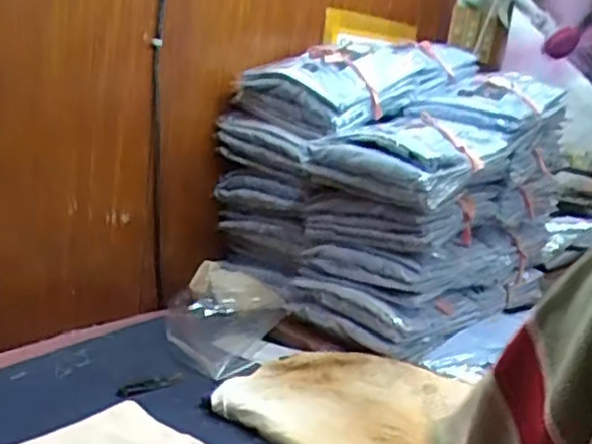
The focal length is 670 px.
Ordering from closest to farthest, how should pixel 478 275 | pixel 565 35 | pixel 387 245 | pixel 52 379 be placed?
pixel 52 379 < pixel 387 245 < pixel 478 275 < pixel 565 35

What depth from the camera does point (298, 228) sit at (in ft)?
3.61

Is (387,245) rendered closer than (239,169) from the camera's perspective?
Yes

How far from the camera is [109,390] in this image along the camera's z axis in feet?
2.96

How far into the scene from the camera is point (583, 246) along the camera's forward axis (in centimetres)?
182.8

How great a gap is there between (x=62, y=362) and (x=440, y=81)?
33.57 inches

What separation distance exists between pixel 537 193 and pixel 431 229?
442mm

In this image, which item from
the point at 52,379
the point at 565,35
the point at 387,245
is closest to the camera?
the point at 52,379

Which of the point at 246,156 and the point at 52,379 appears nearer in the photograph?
the point at 52,379

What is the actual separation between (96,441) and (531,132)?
2.837ft

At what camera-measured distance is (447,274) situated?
3.307ft

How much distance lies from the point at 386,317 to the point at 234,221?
0.37 metres

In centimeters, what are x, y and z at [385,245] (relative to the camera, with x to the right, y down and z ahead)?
(13.0, 3.4, 97.6)

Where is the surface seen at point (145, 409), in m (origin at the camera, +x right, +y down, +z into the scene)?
(-0.185, 0.230, 0.816)

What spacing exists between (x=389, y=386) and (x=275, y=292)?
30.6 cm

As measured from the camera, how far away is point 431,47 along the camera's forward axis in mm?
1383

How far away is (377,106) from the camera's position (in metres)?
1.14

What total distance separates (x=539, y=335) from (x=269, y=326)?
810 millimetres

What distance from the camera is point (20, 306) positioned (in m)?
1.18

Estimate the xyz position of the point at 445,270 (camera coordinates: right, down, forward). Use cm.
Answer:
(22.4, 7.3, 100.0)

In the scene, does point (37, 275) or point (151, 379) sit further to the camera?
point (37, 275)

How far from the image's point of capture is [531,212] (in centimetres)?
126.9

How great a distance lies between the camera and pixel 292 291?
109.0cm
